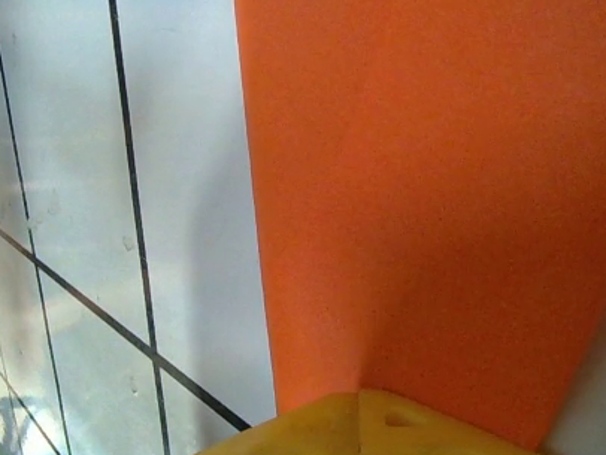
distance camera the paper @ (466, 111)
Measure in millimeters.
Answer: about 65 mm
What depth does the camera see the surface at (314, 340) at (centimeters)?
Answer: about 9.7 cm
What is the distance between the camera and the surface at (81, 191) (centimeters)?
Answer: about 17.6 cm
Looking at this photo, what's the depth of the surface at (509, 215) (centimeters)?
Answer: about 6.4 cm
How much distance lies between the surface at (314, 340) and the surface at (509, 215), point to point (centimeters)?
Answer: about 4.4 cm
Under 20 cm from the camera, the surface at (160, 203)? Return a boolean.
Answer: true
